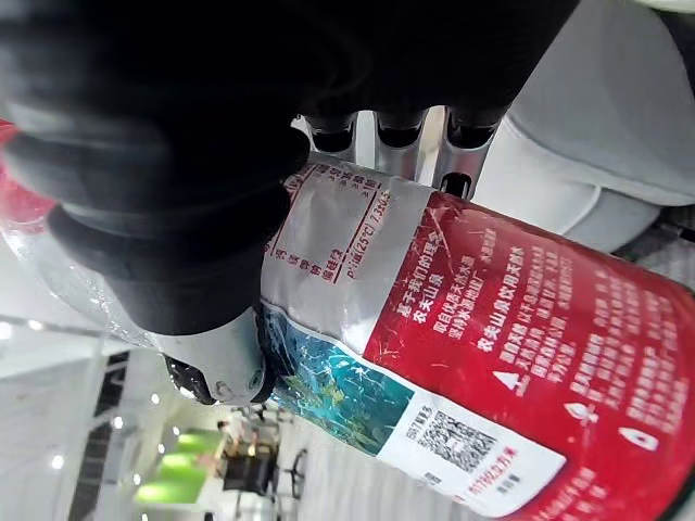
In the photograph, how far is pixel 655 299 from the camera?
0.083 m

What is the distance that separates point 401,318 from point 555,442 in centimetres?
4.4

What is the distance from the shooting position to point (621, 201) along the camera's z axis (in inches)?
18.05

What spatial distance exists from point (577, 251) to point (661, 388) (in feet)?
0.121

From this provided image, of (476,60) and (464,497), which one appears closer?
(476,60)

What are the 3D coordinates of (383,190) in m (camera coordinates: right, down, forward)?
(0.012, -0.022, 0.088)

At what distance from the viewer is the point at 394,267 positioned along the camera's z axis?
0.081 m

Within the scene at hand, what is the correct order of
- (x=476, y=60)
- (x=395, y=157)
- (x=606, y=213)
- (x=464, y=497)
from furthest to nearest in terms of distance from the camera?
(x=606, y=213), (x=395, y=157), (x=464, y=497), (x=476, y=60)

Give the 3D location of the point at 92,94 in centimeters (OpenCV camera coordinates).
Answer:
(-2.9, -2.1, 3.8)

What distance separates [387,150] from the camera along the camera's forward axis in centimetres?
13.7

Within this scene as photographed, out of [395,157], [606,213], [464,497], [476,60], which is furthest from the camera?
[606,213]

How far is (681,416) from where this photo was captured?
0.231 ft

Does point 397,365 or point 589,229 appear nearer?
point 397,365

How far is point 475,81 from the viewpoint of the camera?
0.067 metres

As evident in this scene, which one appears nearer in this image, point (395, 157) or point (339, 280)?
point (339, 280)

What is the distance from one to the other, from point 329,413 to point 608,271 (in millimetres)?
83

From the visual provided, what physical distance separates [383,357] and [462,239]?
36 millimetres

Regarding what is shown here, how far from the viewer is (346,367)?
81 mm

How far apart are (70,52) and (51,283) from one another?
111 millimetres

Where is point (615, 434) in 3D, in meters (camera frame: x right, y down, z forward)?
(0.062, 0.036, 0.072)

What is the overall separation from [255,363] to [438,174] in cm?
10.2

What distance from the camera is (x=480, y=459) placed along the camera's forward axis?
0.078 metres

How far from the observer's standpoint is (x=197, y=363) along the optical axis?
72 mm
